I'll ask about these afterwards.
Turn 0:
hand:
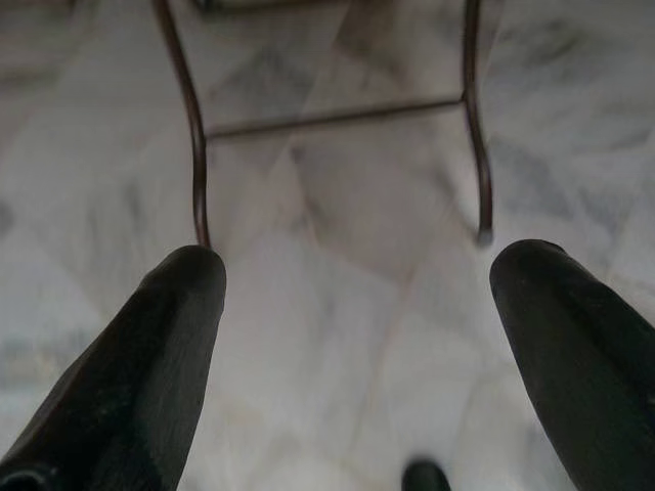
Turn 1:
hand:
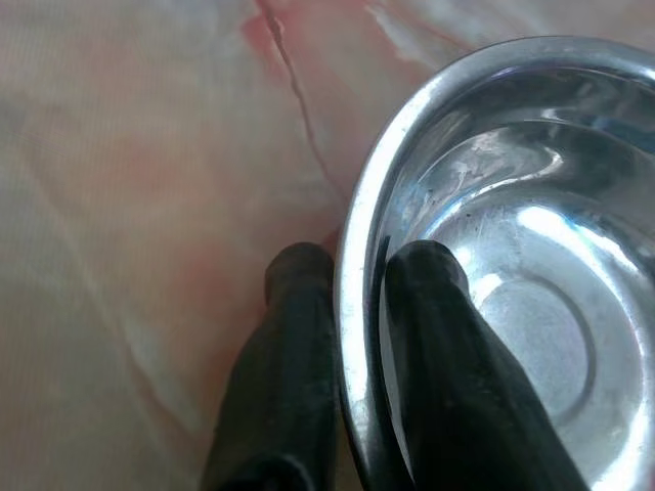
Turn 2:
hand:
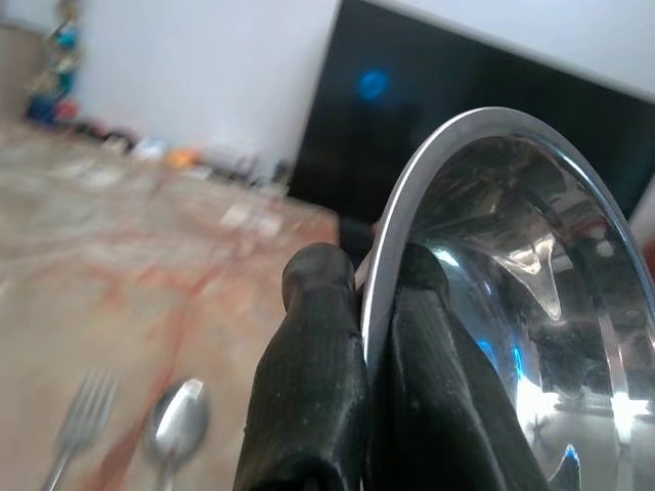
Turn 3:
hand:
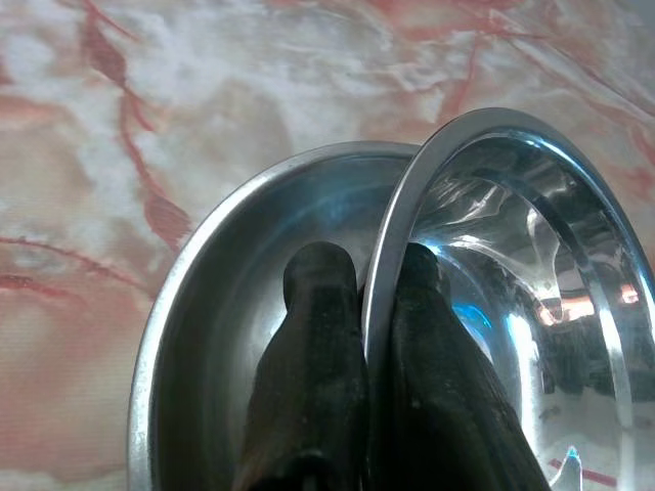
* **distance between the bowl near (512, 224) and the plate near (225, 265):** 0.105m
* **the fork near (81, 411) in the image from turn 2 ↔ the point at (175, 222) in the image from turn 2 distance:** 0.365m
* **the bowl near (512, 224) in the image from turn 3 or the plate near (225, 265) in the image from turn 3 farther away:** The bowl
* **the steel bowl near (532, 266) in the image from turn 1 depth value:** 0.132m
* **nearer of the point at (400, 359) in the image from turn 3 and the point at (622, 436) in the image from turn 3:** The point at (400, 359) in the image from turn 3
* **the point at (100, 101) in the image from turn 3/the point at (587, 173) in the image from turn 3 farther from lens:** The point at (100, 101) in the image from turn 3
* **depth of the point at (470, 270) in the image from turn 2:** 0.155m
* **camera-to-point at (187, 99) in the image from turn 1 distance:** 0.132m
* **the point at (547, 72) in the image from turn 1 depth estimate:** 0.103m
